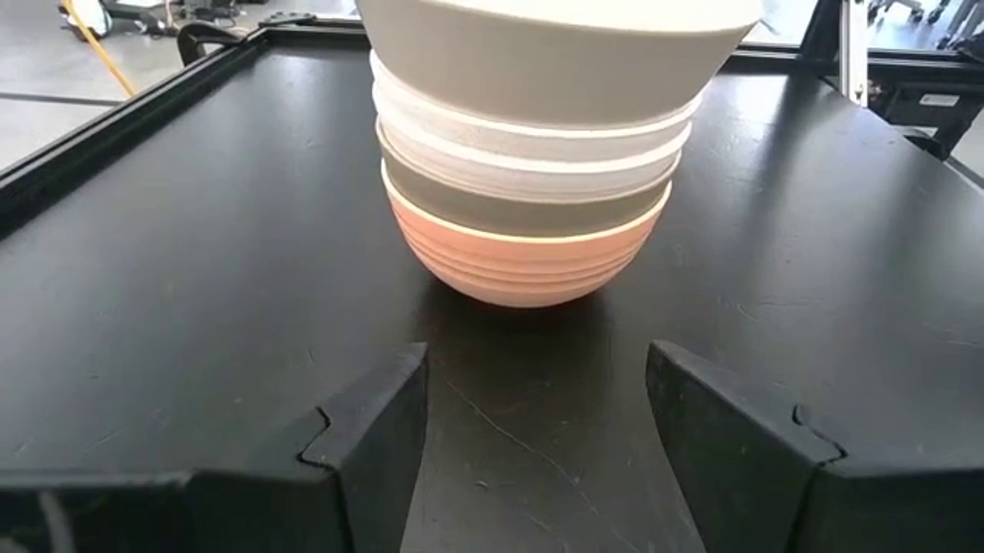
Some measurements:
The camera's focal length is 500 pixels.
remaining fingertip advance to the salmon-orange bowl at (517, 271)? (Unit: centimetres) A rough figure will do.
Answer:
11 cm
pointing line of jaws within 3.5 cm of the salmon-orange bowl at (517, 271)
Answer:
yep
